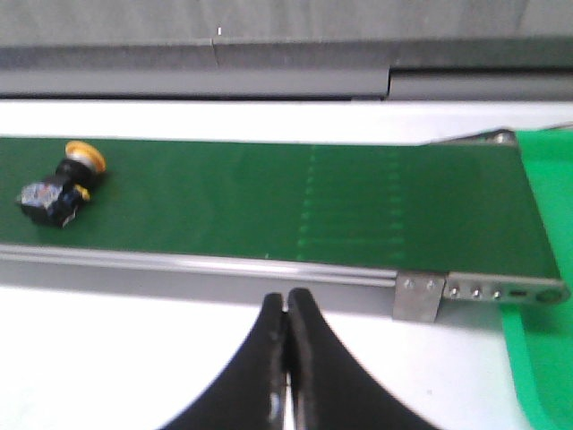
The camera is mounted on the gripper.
The lateral move that lines the hand up with the metal end bracket is 97 millimeters right.
The range from the camera to the metal end bracket is 324 millimeters.
